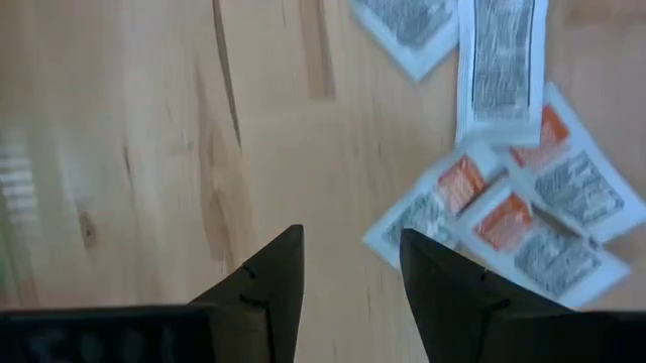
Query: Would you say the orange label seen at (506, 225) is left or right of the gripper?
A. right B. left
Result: A
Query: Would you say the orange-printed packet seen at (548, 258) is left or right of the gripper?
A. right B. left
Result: A
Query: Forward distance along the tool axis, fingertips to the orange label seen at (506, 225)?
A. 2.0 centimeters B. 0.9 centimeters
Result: A
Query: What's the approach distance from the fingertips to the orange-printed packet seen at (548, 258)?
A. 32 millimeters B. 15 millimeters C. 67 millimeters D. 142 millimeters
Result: B
